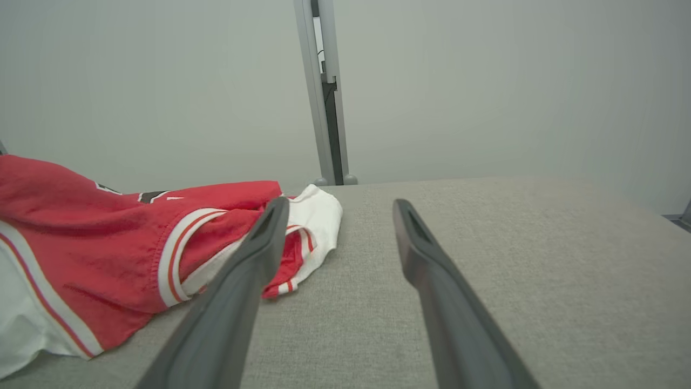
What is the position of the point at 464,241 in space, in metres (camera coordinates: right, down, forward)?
(0.122, 0.050, 0.268)

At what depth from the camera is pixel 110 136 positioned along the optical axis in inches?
28.30

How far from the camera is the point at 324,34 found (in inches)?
23.09

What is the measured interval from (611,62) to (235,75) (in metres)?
0.856

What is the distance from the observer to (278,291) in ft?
0.732

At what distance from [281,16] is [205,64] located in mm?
216

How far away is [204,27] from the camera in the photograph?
585 mm

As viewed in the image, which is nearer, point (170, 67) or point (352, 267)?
point (352, 267)

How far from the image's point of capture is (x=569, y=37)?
54.2 cm

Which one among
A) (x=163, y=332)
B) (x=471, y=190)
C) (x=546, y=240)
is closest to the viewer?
(x=163, y=332)

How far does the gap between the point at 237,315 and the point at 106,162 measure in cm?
97.6

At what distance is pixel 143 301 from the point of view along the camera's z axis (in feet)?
0.664

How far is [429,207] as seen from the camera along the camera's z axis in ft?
1.098

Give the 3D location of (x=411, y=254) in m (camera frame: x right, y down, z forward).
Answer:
(0.021, 0.019, 0.084)

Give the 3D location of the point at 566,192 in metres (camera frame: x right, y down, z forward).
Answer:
(0.292, 0.000, 0.341)

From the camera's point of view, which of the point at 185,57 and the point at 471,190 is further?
the point at 185,57

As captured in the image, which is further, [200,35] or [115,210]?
[200,35]

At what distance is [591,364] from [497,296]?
66mm

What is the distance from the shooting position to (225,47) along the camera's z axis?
1.973ft

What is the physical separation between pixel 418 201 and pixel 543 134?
0.513 meters

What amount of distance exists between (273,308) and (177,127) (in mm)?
674

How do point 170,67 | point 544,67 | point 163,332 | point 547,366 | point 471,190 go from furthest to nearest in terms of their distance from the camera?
point 170,67
point 544,67
point 471,190
point 163,332
point 547,366

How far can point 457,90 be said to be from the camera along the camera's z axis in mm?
615
